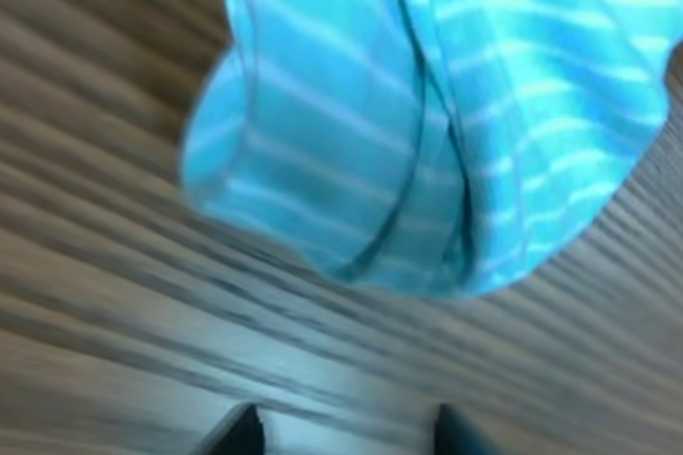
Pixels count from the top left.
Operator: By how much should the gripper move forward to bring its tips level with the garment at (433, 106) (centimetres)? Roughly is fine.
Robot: Around 4 cm.
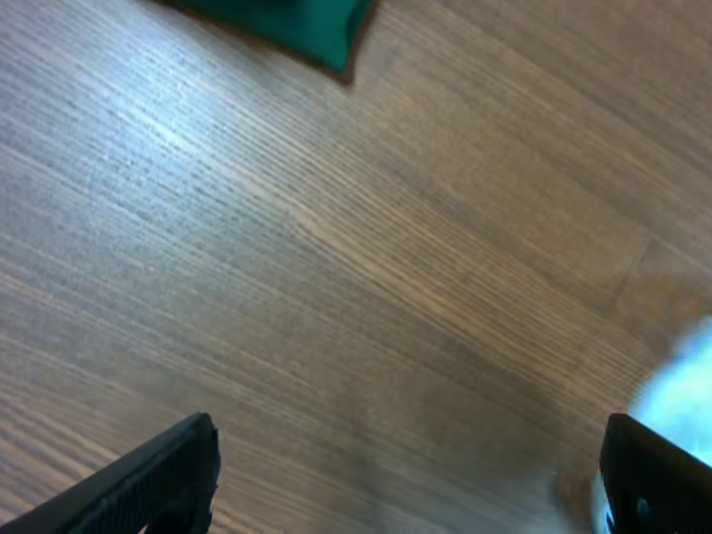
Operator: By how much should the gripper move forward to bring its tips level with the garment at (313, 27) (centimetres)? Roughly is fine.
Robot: Around 15 cm.
